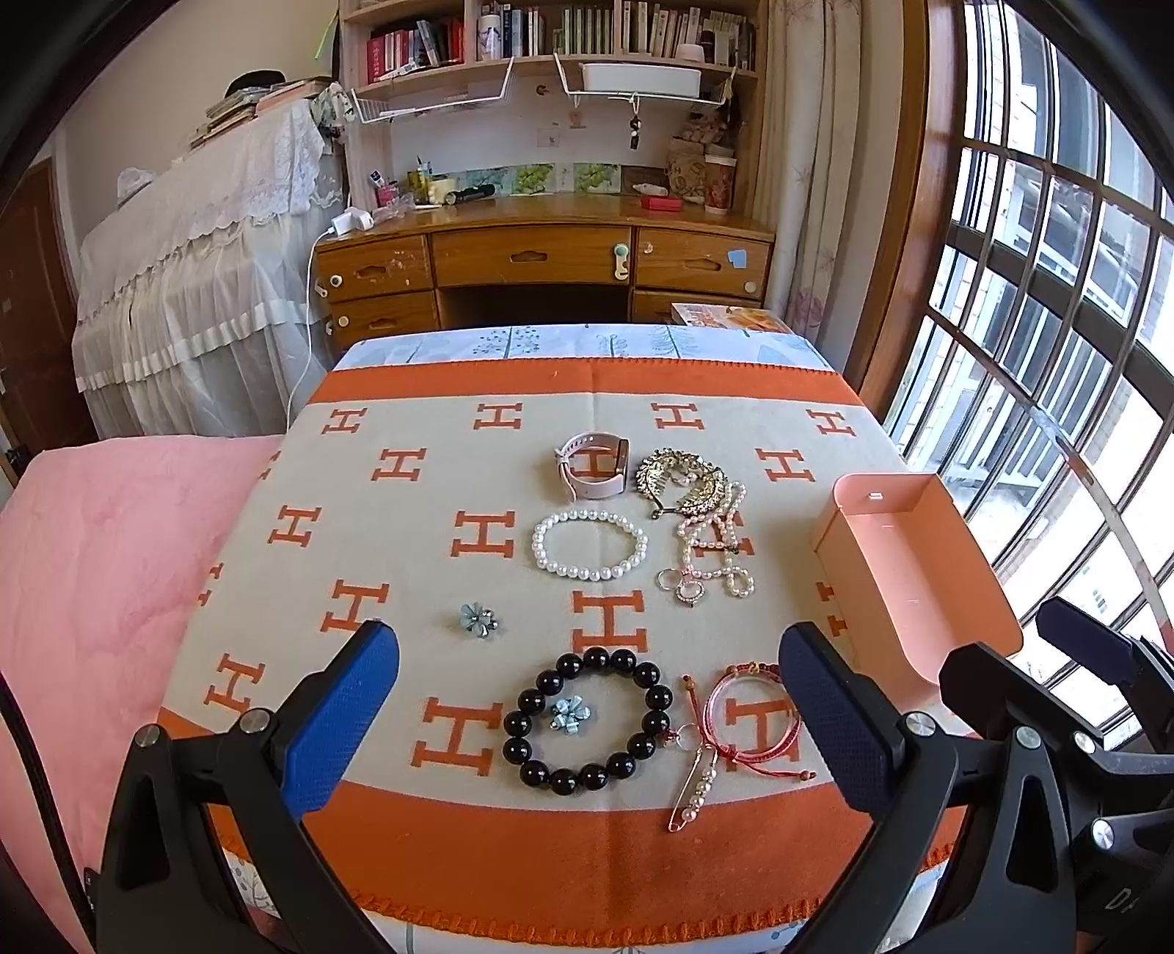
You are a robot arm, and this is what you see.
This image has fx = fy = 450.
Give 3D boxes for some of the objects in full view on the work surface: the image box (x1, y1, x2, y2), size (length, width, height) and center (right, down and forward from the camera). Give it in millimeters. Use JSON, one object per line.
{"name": "blue flower earring", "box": [550, 695, 591, 735], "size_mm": [20, 16, 15], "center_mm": [-8, 129, 219]}

